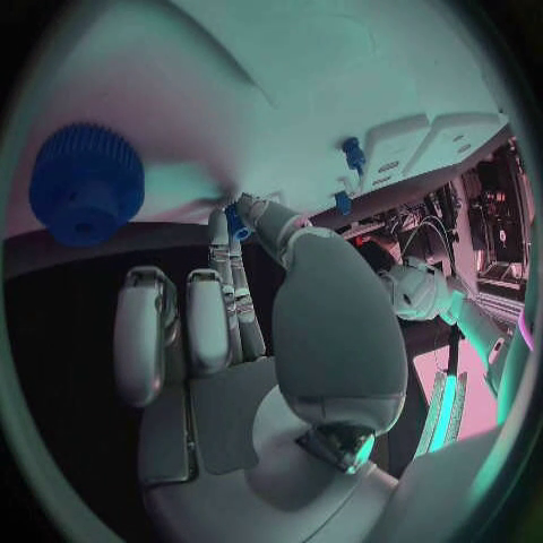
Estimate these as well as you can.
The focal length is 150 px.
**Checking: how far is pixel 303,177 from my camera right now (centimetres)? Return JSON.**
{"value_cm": 12.4}

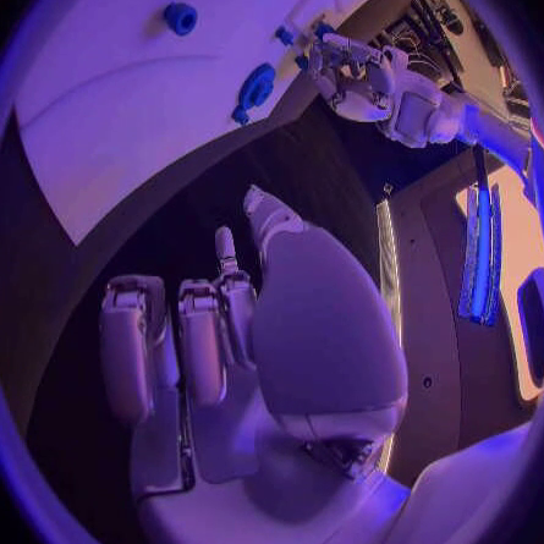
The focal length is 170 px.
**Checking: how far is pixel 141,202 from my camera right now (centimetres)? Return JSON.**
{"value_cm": 17.0}

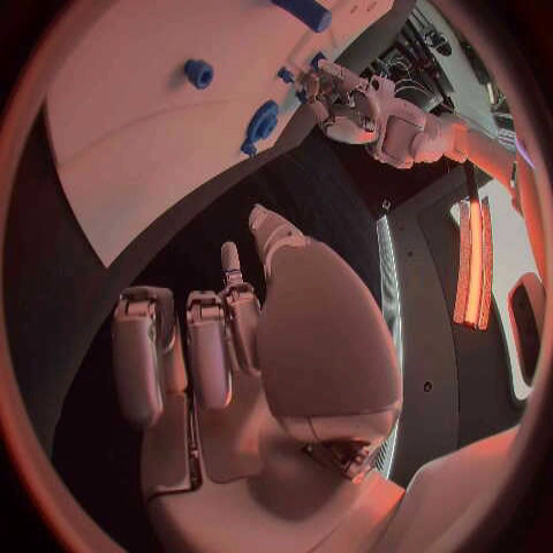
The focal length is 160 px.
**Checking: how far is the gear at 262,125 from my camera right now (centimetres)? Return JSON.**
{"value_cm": 19.0}

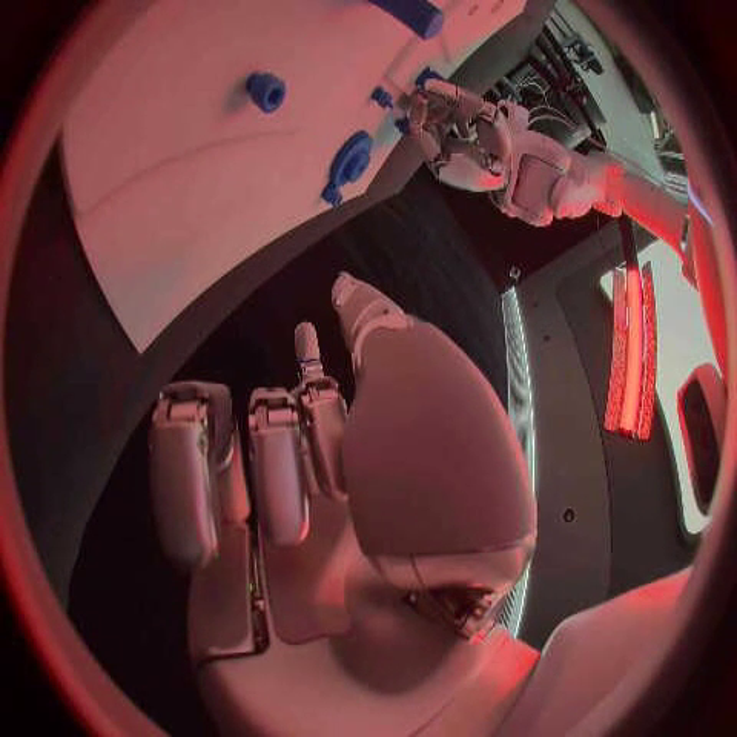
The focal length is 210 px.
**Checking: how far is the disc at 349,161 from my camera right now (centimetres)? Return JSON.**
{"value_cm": 18.6}

